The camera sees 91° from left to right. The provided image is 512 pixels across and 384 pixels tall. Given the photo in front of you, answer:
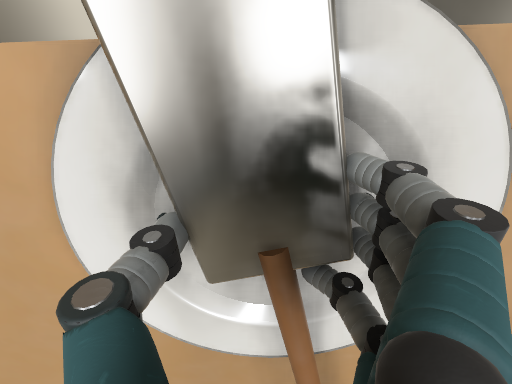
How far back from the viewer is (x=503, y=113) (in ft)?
0.389

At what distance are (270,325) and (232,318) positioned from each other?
3.1 centimetres

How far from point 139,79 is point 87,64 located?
0.101 ft

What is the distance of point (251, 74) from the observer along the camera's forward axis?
9.9cm

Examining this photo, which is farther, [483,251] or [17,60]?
[17,60]

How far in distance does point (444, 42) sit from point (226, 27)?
9.1 centimetres

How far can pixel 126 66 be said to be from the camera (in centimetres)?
9.8

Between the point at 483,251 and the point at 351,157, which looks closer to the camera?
the point at 483,251

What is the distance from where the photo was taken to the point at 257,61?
0.319 feet

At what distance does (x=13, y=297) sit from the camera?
0.692 feet

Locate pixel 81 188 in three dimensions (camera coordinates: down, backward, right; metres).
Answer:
(-0.002, -0.141, -0.098)

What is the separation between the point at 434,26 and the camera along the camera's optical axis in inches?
4.03

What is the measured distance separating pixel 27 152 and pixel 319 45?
0.171 metres

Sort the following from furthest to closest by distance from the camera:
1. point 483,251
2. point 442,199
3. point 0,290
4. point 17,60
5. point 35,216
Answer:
point 0,290, point 35,216, point 17,60, point 442,199, point 483,251

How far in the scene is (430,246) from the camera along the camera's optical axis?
0.062m

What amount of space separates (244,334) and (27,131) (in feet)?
0.669

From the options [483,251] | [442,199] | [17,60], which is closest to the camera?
[483,251]

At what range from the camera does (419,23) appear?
0.102 metres

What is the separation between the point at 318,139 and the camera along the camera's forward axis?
0.365 feet

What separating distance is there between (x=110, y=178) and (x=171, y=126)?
57 millimetres

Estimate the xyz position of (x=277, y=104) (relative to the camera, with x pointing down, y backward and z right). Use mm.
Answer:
(-36, -105, 9)

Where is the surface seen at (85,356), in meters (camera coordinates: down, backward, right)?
(0.046, -0.070, -0.048)
